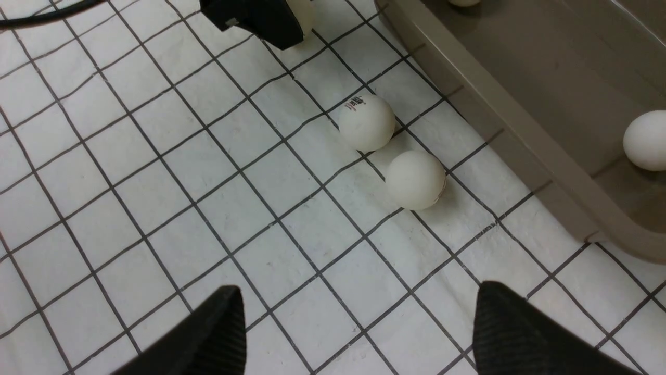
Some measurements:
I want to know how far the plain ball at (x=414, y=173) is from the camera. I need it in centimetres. Somewhere near 30.3 centimetres.
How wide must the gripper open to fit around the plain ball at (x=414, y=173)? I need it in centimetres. It's about 3.9 centimetres across.
